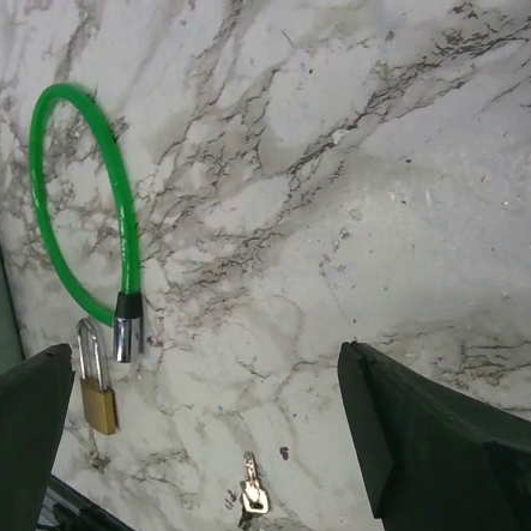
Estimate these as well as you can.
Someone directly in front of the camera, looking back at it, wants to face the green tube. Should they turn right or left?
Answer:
right
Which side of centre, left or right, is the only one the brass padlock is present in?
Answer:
left
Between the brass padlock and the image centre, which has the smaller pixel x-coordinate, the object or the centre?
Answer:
the object
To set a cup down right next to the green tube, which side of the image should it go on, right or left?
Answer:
left
